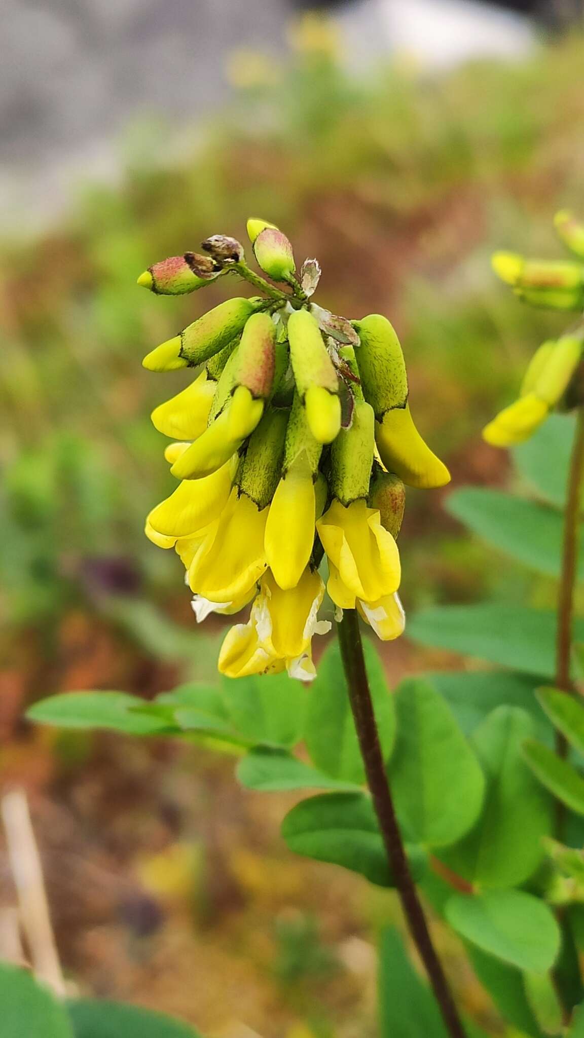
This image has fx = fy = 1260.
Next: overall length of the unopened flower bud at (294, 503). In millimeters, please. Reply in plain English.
Tip to tip, the unopened flower bud at (294, 503) measures about 17 millimeters.
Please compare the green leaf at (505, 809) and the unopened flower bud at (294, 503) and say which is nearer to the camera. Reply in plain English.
Of the green leaf at (505, 809) and the unopened flower bud at (294, 503), nearest the camera position is the unopened flower bud.
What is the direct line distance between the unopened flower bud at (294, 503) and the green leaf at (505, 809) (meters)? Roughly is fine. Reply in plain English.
Measured in 3D, the distance from the unopened flower bud at (294, 503) to the green leaf at (505, 809) is 0.05 meters.
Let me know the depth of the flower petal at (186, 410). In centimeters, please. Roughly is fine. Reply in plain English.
Measured from the camera, the flower petal at (186, 410) is 12 centimeters away.
